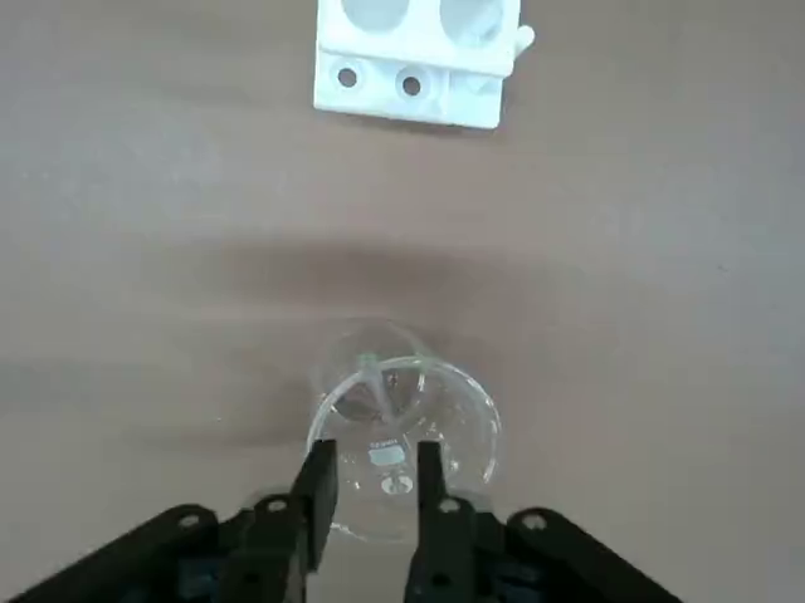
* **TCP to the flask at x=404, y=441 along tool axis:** 12.1cm.
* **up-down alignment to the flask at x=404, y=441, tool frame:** 4.2cm down.
